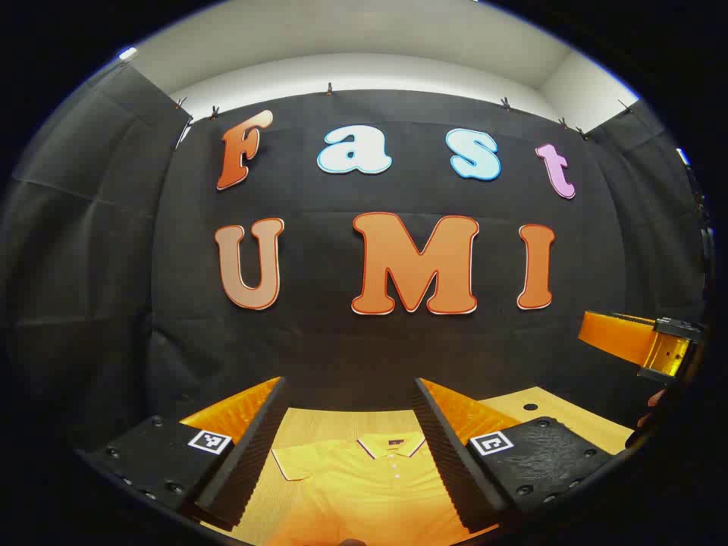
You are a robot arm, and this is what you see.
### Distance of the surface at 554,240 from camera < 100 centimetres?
yes

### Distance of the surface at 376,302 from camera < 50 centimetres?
no

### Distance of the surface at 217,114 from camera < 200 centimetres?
yes

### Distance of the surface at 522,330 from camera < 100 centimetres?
yes

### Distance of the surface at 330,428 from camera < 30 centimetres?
no

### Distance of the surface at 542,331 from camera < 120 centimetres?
yes

